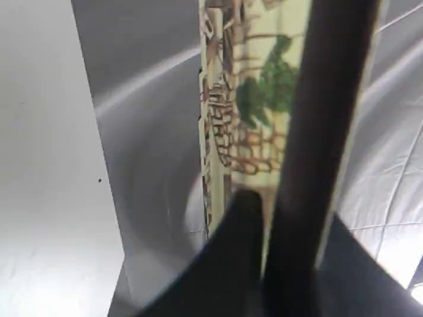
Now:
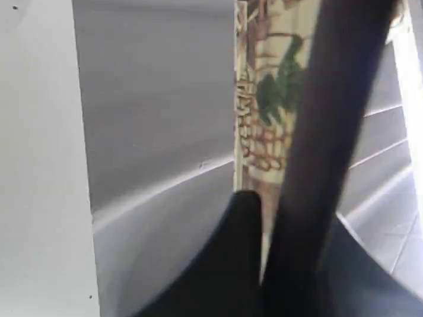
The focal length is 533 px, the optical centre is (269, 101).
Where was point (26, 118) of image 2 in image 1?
out of view
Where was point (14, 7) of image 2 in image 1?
out of view
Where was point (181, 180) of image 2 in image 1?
[183, 63]
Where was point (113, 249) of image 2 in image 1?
[115, 142]
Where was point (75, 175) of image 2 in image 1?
[60, 21]
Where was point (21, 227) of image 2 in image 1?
out of view
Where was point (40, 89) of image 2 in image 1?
out of view
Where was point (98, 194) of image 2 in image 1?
[91, 83]
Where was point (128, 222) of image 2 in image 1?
[128, 113]
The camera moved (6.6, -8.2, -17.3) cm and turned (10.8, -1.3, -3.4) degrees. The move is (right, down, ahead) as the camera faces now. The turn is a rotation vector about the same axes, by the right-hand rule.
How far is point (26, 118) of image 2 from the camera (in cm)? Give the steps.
In image 1: out of view, so can't triangulate
Estimated depth ~ 52.6 cm
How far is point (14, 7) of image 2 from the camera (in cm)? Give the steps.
In image 1: out of view, so can't triangulate
Estimated depth ~ 42.0 cm
